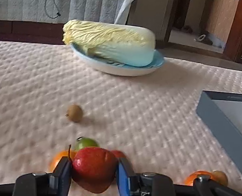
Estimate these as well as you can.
Say the depth of the red apple at column 94, row 167. Answer: 13.6 cm
Verify: the spot at pixel column 161, row 6 has smaller depth from the camera than the spot at pixel column 95, row 17. Answer: no
The red apple at column 94, row 167 to the spot at pixel column 66, row 79, how far? Answer: 31.3 cm
Find the distance between the spot at pixel column 66, row 79 and the camera. Answer: 42.9 cm
From the camera, how far is the spot at pixel column 147, row 19? Answer: 221.2 cm
From the viewpoint of this shot, is the spot at pixel column 149, row 27 under 500 cm away? Answer: yes
How far is the spot at pixel column 164, row 121 from me, looking through this camera? Answer: 37.7 cm
